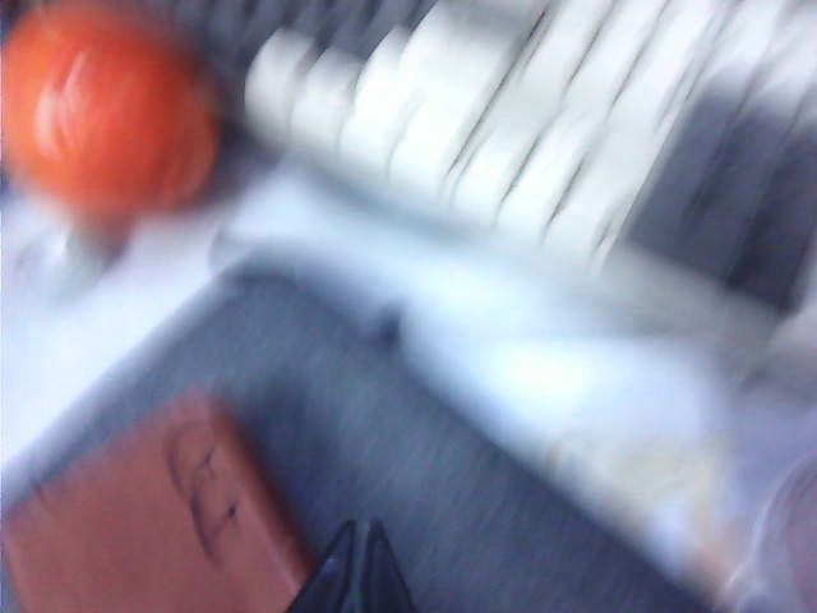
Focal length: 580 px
- the embossed logo at (198, 508) lateral offset from jaws (inches): left: 2
- distance camera to the embossed logo at (198, 508) (inches): 6
